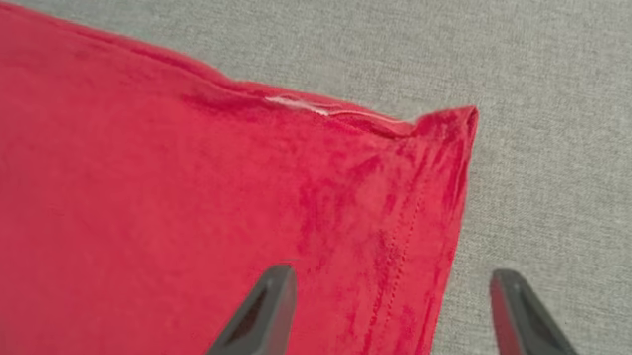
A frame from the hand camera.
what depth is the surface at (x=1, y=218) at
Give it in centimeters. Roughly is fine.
20
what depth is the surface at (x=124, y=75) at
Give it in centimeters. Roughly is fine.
22
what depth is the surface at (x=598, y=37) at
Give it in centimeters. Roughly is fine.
24
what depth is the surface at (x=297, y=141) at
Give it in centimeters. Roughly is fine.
20
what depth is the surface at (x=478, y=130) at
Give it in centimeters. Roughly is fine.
21
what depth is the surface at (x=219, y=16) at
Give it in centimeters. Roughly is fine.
25
